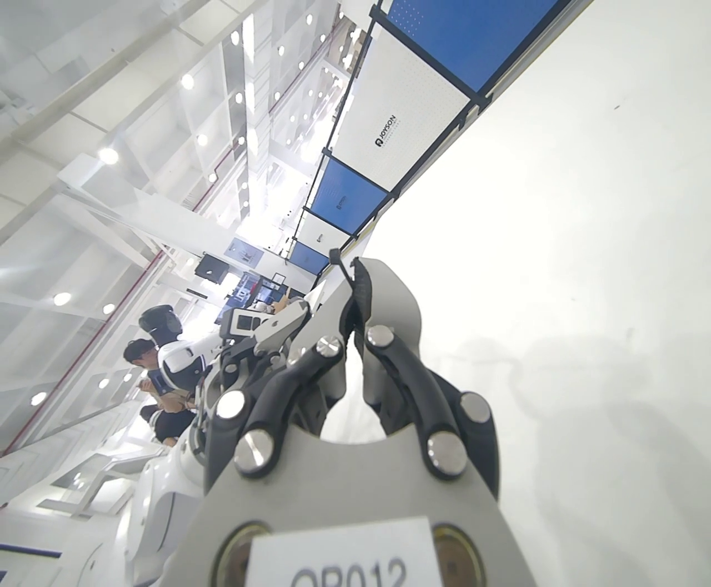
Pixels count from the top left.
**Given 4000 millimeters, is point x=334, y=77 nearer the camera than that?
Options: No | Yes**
No

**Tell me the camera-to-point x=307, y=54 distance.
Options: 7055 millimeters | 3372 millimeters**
7055 millimeters

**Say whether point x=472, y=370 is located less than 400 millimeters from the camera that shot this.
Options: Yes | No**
Yes

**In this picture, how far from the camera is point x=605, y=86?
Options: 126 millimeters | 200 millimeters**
200 millimeters

